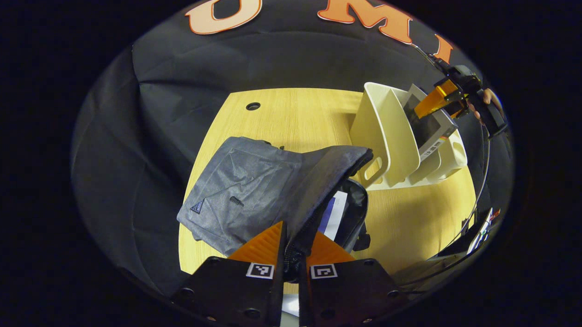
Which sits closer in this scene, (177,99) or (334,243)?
(334,243)

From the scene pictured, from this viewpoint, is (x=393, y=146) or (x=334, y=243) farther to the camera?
(x=393, y=146)

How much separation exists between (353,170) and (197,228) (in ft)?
1.10

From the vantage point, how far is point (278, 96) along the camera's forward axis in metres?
0.55

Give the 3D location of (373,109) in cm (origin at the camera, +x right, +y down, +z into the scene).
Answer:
(17.6, -13.2, 26.0)

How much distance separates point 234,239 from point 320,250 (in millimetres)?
226

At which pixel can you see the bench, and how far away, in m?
[296, 112], 0.491 m

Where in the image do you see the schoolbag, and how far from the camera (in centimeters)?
(254,190), 30.3 centimeters

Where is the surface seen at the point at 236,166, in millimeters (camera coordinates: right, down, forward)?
(-130, 8, 335)

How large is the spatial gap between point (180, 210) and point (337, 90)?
741 millimetres

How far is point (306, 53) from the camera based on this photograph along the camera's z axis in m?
0.39

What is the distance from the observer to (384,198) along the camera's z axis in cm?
32.5

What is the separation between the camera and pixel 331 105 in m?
0.50

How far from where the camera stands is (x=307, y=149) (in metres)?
0.40

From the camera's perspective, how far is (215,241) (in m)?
0.24

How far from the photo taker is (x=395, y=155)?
1.024 feet

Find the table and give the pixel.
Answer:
[411, 218]

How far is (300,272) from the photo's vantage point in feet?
0.21

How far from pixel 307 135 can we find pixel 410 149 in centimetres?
28.8

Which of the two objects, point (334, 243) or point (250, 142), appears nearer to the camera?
point (334, 243)
